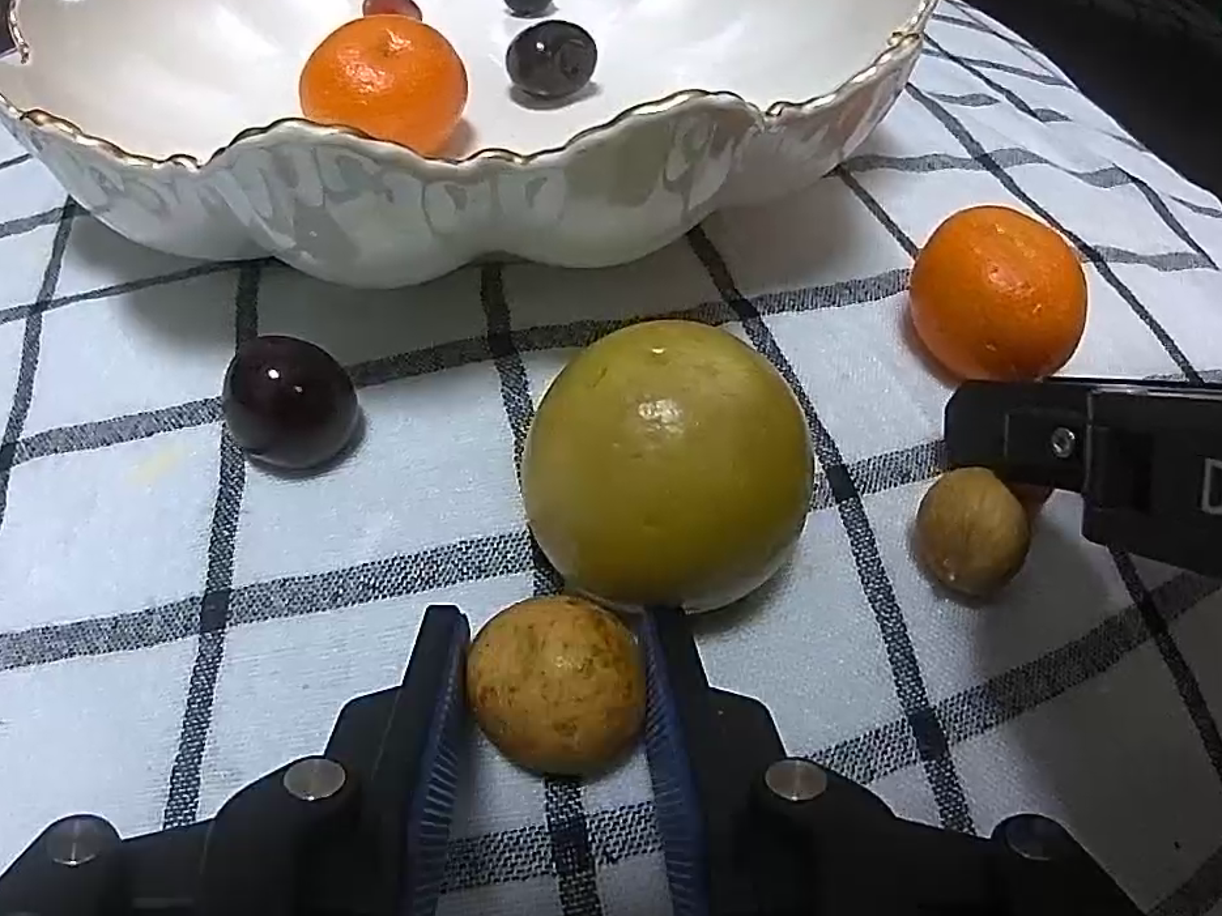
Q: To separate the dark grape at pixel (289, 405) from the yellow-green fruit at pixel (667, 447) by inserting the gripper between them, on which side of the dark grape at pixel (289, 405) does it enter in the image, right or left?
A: right
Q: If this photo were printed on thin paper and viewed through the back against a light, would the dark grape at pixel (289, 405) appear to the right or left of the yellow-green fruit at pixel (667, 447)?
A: right
